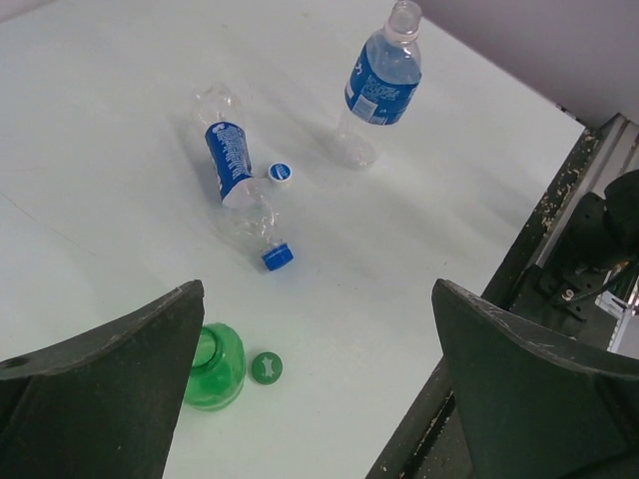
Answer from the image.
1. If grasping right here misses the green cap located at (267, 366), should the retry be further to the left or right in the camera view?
left
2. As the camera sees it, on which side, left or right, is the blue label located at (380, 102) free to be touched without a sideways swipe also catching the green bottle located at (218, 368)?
right
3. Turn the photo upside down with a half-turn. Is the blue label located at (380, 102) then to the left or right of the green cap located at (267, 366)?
left
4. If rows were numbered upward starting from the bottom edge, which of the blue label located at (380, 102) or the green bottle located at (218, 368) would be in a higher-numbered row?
the blue label
